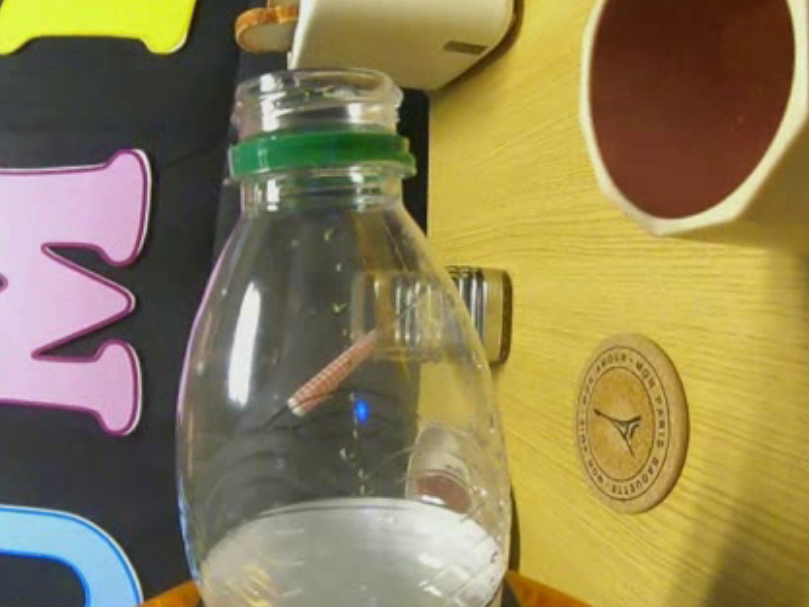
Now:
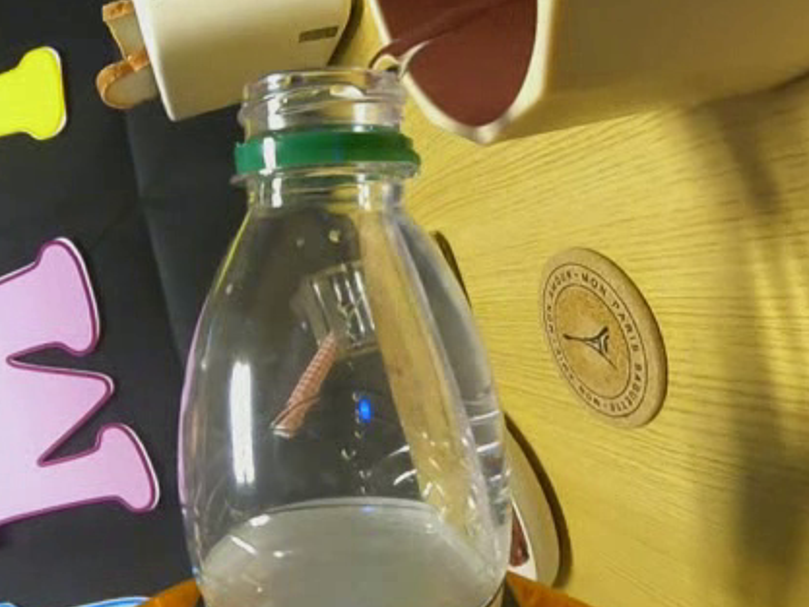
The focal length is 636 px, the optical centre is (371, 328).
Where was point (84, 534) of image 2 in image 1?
[50, 438]
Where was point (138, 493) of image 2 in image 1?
[118, 415]
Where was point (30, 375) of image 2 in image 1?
[57, 268]
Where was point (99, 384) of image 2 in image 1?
[120, 299]
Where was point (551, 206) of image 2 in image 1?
[634, 285]
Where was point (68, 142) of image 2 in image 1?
[179, 63]
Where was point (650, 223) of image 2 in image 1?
[720, 339]
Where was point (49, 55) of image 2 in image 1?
out of view
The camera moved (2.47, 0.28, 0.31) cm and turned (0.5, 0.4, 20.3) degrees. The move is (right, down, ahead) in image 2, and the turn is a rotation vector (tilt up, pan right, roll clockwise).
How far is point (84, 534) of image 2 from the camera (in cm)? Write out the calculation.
In image 1: (50, 438)
Lens distortion: too large to triangulate
Depth ≈ 62.7 cm
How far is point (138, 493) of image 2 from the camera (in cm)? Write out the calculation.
In image 1: (118, 415)
Lens distortion: too large to triangulate
Depth ≈ 63.9 cm
